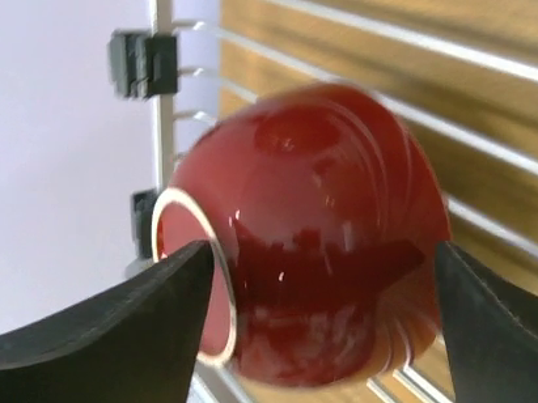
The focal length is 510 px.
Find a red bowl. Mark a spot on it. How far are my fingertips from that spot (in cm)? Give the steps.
Where the fingertips would meet: pixel (321, 254), depth ≈ 14.9 cm
Red bowl: pixel (312, 195), depth ≈ 13.7 cm
Forward = object depth - fingertip depth = 13.7 - 14.9 = -1.2 cm
Right of the fingertips ≈ -0.2 cm
Down from the fingertips ≈ -1.7 cm
Total distance = sqrt(forward^2 + right^2 + down^2) = sqrt((-1.2)^2 + (-0.2)^2 + (-1.7)^2) = 2.1 cm
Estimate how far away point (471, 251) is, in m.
0.215
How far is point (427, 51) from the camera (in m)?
0.209
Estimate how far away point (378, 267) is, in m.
0.141
